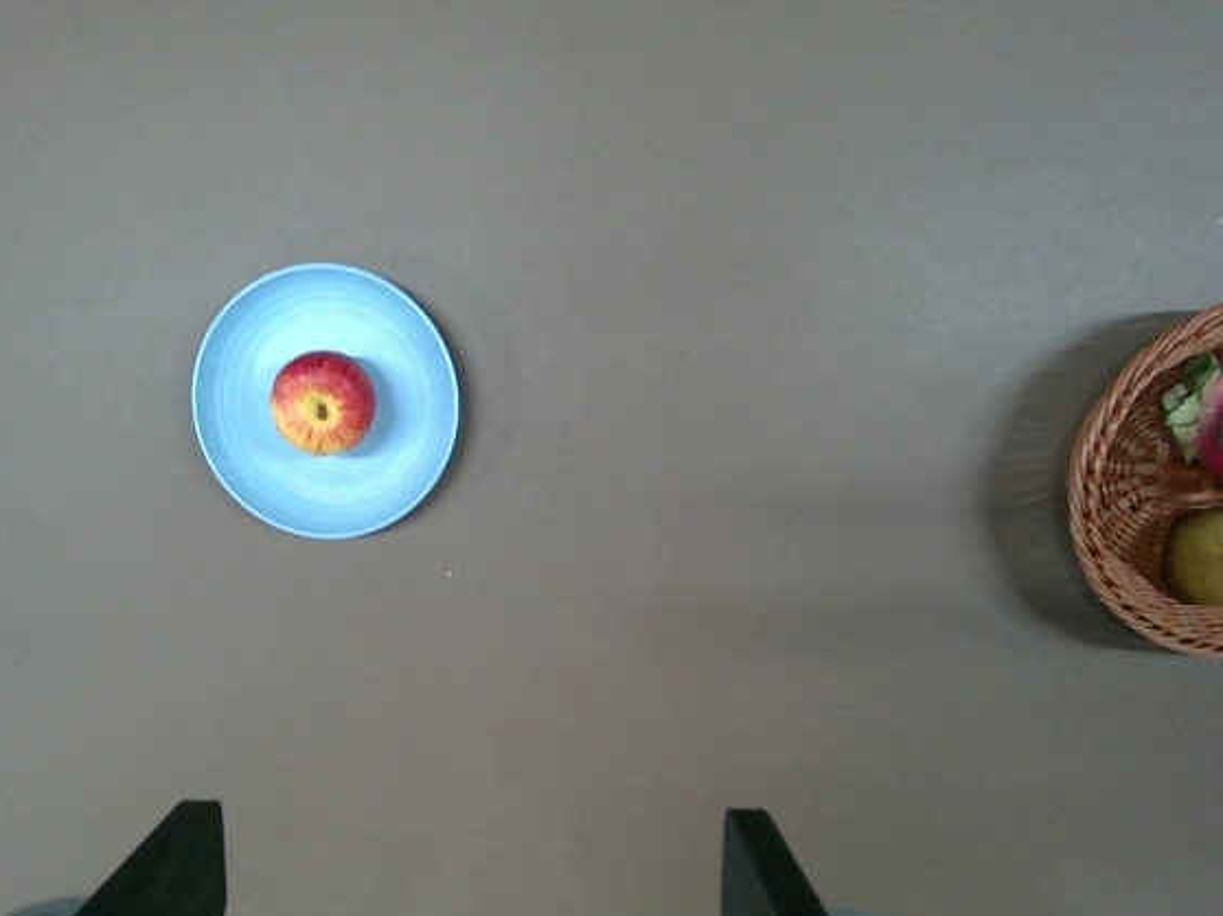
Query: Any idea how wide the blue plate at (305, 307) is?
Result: roughly 20.1 cm
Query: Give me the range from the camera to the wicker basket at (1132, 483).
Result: roughly 59.6 cm
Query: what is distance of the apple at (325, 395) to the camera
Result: roughly 58.2 cm
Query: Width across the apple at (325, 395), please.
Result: roughly 7.1 cm
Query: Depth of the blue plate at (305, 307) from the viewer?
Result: roughly 62.9 cm
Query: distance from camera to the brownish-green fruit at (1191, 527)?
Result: roughly 58.5 cm
